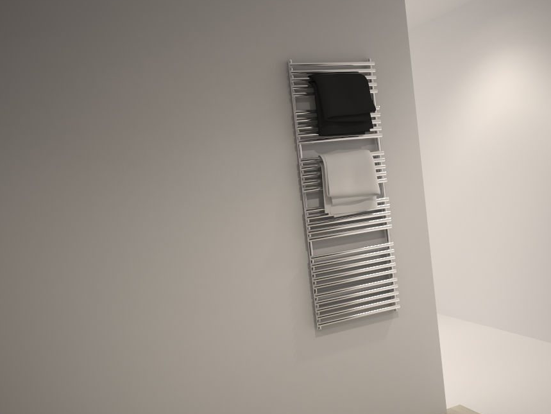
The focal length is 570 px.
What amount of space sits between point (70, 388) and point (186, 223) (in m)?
0.81

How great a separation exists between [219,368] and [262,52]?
4.76ft

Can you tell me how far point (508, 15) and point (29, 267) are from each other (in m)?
3.49

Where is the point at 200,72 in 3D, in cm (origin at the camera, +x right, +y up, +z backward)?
(-33, 60, -252)

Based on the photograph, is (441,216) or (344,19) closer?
(344,19)

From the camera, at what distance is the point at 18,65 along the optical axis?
7.34ft

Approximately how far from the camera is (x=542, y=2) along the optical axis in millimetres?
3683

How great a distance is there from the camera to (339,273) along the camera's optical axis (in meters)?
2.75

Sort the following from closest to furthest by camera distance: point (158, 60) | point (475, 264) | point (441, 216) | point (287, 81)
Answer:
1. point (158, 60)
2. point (287, 81)
3. point (475, 264)
4. point (441, 216)

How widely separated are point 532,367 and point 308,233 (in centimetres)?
192

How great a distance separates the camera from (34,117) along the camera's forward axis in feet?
7.41

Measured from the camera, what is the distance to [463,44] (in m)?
4.39

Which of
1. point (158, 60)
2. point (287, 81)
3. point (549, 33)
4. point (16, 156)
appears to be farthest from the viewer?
point (549, 33)

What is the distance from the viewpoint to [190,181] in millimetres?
2505

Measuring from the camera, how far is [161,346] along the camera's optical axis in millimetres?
2456

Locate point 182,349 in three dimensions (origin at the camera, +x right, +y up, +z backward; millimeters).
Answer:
(-404, -619, -2493)

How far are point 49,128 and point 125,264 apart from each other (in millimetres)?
630

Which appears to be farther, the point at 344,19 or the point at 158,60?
the point at 344,19

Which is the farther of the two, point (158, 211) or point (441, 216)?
point (441, 216)

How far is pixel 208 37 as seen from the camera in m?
2.54

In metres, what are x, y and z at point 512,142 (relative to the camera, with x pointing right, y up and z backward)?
(1.71, 0.47, -4.06)

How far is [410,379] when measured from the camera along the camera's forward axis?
297 cm

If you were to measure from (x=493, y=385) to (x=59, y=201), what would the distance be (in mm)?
2639
